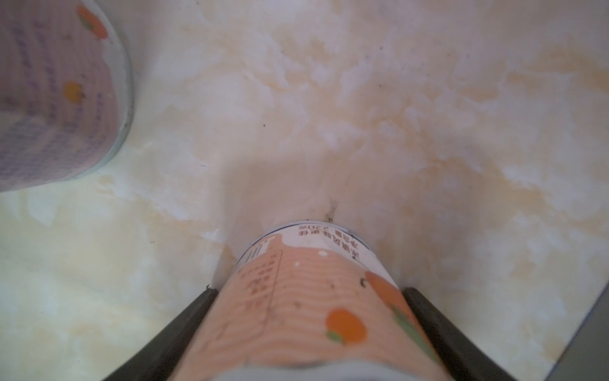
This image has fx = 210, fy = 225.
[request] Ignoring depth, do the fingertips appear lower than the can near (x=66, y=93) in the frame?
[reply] Yes.
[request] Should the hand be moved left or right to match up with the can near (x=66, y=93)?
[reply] I'm going with left.
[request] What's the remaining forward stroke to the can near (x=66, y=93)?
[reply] About 0.7 cm along the axis.
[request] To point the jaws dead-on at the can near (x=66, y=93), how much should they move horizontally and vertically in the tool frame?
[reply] Go 7.1 cm to the left and 8.1 cm up.
